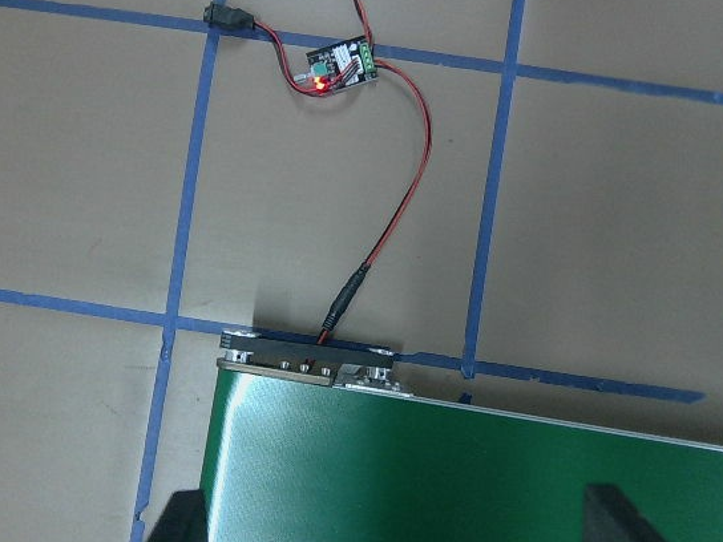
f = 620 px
closer to camera (the surface at x=215, y=137 vs the surface at x=530, y=464)	the surface at x=530, y=464
closer: the surface at x=562, y=365 or the surface at x=356, y=502	the surface at x=356, y=502
the surface at x=267, y=323 camera depth	487mm
measured distance the surface at x=215, y=137 to the surface at x=633, y=128	333mm
the surface at x=633, y=128 z-depth	499mm
